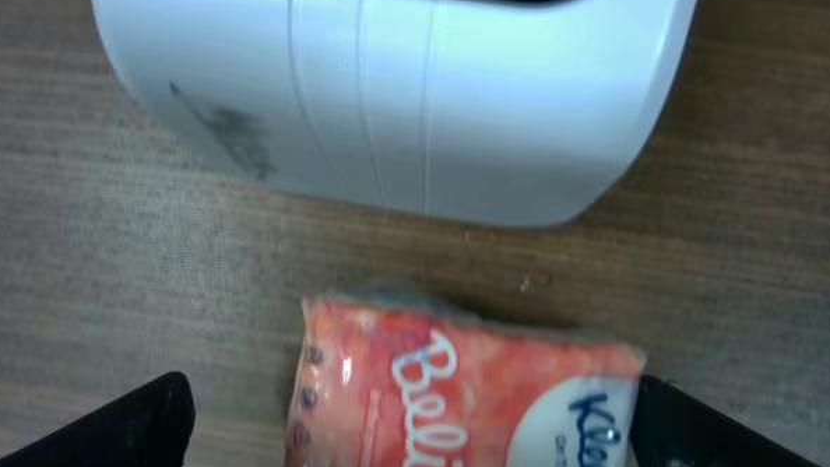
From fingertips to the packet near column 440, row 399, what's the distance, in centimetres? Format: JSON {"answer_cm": 1}
